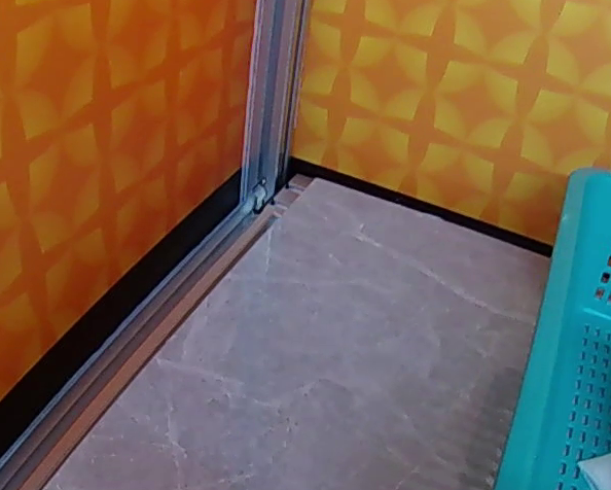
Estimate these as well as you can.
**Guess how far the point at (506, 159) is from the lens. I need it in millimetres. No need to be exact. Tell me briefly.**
Depth: 552 mm.

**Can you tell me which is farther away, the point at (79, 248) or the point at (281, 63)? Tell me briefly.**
Looks like the point at (281, 63).

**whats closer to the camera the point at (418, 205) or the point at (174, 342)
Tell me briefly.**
That's the point at (174, 342).

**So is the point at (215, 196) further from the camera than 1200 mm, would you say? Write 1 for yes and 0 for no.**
0

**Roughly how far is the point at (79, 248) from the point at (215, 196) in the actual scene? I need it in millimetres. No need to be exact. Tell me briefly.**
Just about 187 mm.

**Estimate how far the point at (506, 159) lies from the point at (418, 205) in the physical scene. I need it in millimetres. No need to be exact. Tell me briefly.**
~94 mm

